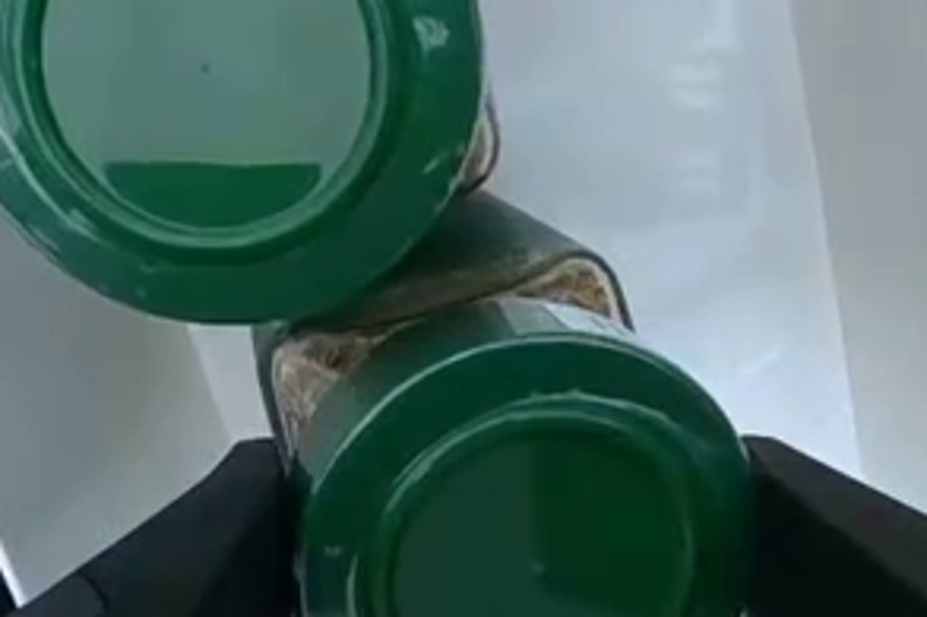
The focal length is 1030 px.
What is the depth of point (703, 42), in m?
0.183
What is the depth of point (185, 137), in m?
0.081
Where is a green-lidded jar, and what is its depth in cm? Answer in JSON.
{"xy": [207, 23], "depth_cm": 7.9}
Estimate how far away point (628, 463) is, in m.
0.087
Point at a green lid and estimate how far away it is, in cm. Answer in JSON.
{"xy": [523, 457], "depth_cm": 8.6}
